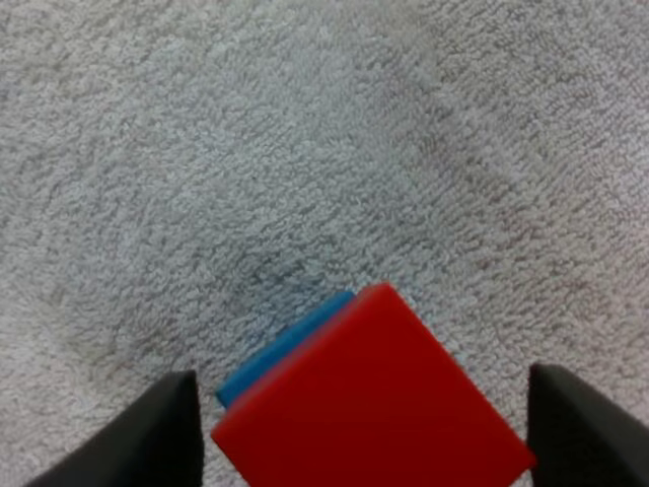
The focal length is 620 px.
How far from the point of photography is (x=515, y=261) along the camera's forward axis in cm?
18.3

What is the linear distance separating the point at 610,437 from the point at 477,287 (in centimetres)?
10.2

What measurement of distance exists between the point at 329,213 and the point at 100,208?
6.6 centimetres

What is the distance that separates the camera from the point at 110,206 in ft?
0.587

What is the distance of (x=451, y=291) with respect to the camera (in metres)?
0.182

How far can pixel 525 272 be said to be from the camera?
0.601ft

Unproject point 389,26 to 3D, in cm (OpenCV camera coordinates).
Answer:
(1.7, -6.8, 18.7)

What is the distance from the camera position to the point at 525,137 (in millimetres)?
187

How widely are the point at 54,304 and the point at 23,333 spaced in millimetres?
11

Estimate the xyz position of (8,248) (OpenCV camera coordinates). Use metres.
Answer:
(-0.092, -0.001, 0.177)

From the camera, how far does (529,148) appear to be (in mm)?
186

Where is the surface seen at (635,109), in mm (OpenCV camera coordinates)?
(92, -44, 189)

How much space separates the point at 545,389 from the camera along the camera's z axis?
0.338 feet

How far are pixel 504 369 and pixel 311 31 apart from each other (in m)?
0.115

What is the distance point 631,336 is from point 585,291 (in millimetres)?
18

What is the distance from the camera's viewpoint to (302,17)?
18.6 centimetres

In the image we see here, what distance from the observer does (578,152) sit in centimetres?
18.7

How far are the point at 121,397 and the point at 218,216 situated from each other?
0.058m
